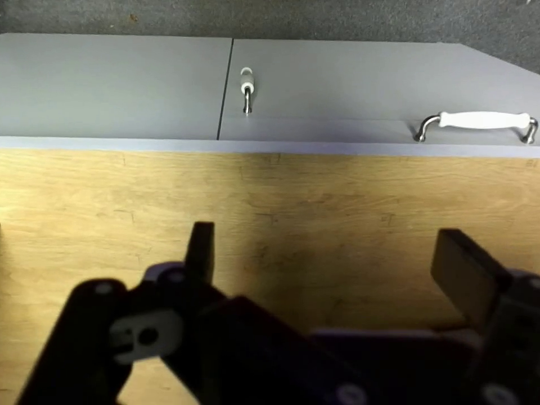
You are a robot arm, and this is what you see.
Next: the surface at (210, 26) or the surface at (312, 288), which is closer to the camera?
the surface at (312, 288)
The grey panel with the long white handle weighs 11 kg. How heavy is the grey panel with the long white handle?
11 kg
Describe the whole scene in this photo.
An open black gripper is seen from above over a light brown wood-grain surface. Beyond it is a strip of grey panels with metal and white handles, and dark grey carpet lies along the far edge.
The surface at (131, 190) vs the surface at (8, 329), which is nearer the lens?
the surface at (131, 190)
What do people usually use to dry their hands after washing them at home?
A towel
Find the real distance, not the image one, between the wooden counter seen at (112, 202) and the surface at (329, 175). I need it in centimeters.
22.2 centimeters
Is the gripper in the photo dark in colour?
Yes, the gripper is black.
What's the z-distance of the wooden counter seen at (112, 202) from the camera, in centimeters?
41.4 centimeters
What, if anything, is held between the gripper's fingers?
The gripper isn't holding anything; its fingers are open and empty.
